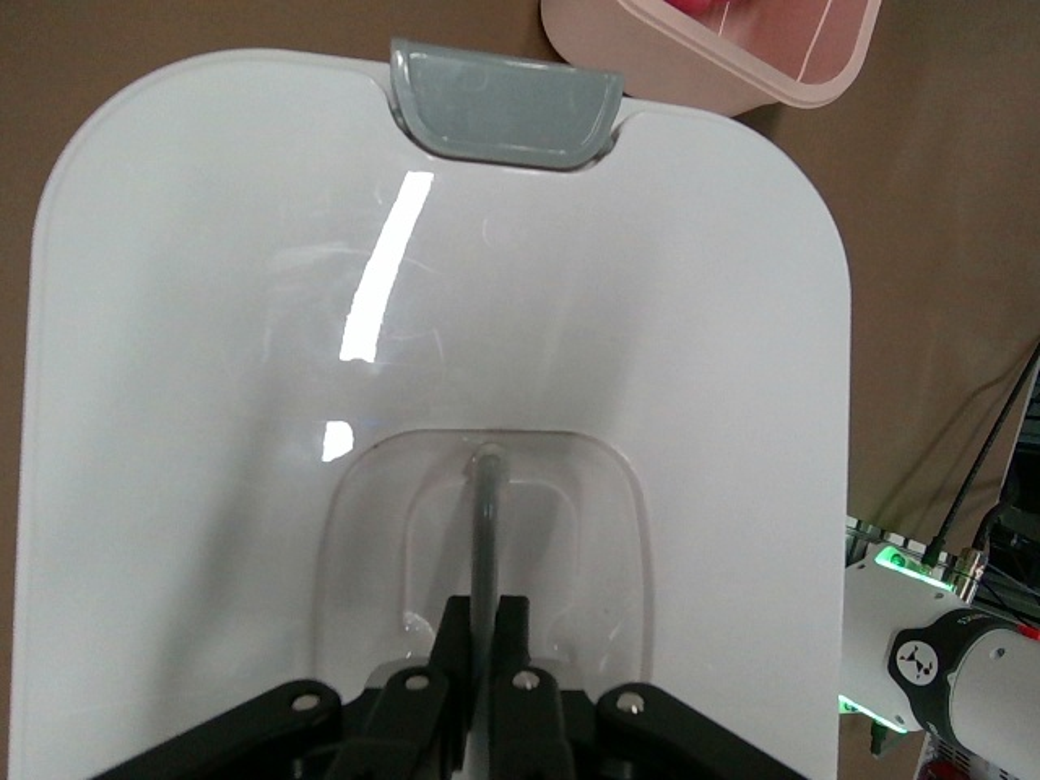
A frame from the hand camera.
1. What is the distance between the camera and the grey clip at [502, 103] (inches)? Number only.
6.3
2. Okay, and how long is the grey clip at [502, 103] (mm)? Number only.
58
